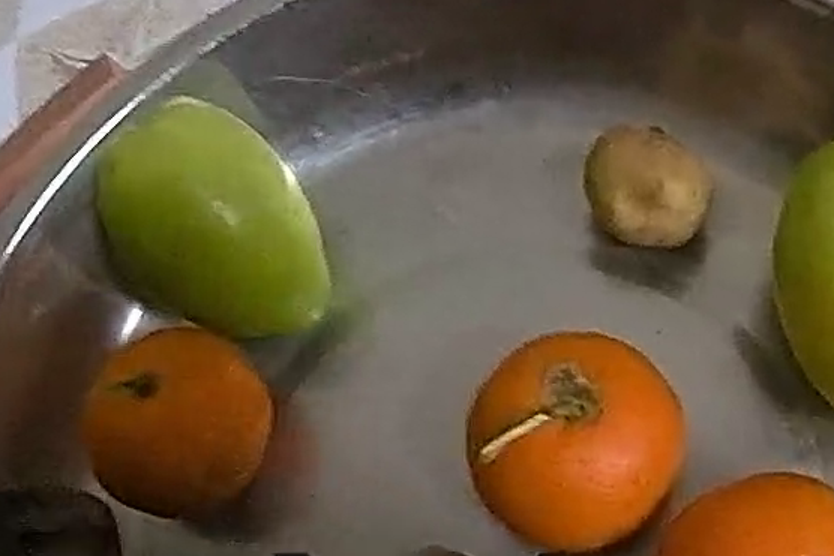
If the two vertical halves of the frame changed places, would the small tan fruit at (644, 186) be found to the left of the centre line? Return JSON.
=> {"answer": "yes"}
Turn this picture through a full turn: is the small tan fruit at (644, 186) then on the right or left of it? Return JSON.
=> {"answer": "right"}
